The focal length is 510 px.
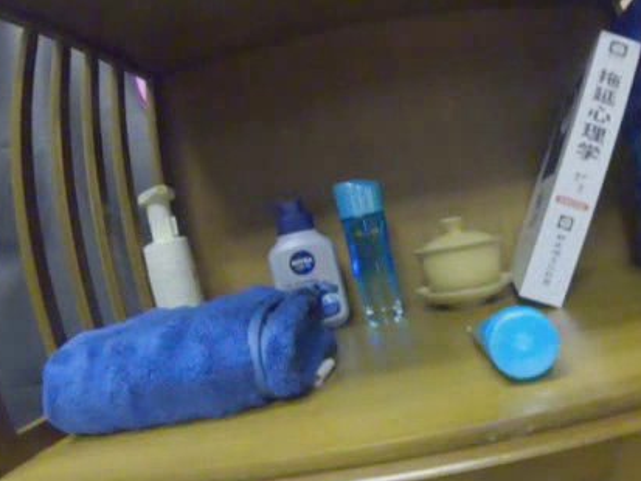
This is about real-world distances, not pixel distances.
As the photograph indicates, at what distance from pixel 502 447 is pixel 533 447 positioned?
11 mm

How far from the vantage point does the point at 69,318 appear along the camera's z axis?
13.37 inches

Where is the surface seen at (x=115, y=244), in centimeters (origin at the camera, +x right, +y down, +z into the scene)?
(-18.4, -0.6, 43.1)

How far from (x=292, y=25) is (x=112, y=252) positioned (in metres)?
0.324

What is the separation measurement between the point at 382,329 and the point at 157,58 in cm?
42.6

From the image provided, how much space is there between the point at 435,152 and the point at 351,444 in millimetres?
406

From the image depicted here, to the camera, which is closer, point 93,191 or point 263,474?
point 263,474

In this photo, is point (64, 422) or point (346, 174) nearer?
point (64, 422)

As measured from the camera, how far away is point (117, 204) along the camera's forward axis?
44.9 centimetres

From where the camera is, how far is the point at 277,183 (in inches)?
21.46

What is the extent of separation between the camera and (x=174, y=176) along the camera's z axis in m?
0.565

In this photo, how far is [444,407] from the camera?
19.3cm

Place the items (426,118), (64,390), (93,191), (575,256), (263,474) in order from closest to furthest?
(263,474)
(64,390)
(575,256)
(93,191)
(426,118)

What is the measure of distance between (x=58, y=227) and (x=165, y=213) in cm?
12.9

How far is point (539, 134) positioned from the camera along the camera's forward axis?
0.500 metres

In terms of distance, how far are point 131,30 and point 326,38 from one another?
0.220 metres

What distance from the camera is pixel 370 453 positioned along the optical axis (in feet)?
0.556

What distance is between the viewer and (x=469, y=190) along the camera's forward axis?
51.1 cm

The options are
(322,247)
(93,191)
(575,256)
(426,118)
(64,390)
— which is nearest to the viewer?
(64,390)

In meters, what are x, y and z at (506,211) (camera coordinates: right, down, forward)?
(0.189, -0.039, 0.503)

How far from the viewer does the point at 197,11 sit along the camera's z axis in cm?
44.5

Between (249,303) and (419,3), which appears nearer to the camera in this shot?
(249,303)

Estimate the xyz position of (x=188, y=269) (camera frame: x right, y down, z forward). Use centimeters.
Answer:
(-12.5, 2.5, 47.0)
